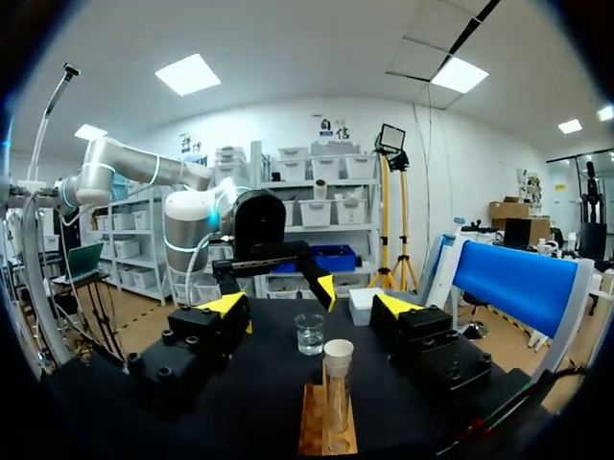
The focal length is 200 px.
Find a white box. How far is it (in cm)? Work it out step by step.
Pixel: (314, 211)
Opposite edges: (301, 213), (330, 213)
Size in the image = 330 − 301 = 29 px
Actual size ≈ 25.2 cm
Depth = focal length × actual size ÷ size in the image = 200 × 25.2 ÷ 29 = 173.8 cm
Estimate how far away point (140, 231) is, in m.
1.85
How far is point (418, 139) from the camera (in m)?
2.28
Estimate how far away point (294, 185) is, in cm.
183.1
